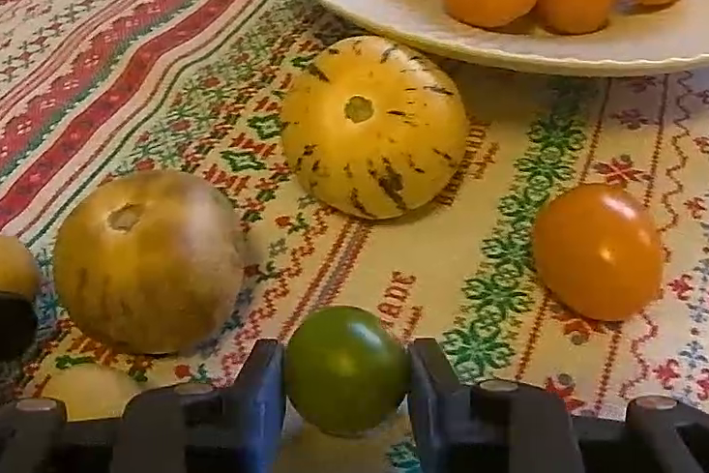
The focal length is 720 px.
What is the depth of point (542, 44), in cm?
23.9
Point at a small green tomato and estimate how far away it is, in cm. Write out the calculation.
Pixel: (346, 369)
Endpoints: (300, 323), (386, 420)
Size in pixels = sqrt((386 - 300)^2 + (420 - 323)^2) = 130 px
Real size: about 2.6 cm
Depth = focal length * real size / size in pixels = 720 * 2.6 / 130 = 14.4 cm
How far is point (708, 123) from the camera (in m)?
0.228
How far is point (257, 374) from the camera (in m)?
0.122
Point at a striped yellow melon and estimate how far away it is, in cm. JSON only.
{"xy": [375, 125], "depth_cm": 19.1}
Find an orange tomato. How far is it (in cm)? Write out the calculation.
Pixel: (598, 251)
Endpoints: (595, 183), (602, 321)
Size in pixels = sqrt((602 - 595)^2 + (321 - 183)^2) = 138 px
Real size: about 3.5 cm
Depth = focal length * real size / size in pixels = 720 * 3.5 / 138 = 18.3 cm
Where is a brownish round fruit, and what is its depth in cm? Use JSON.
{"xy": [150, 260], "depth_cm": 16.5}
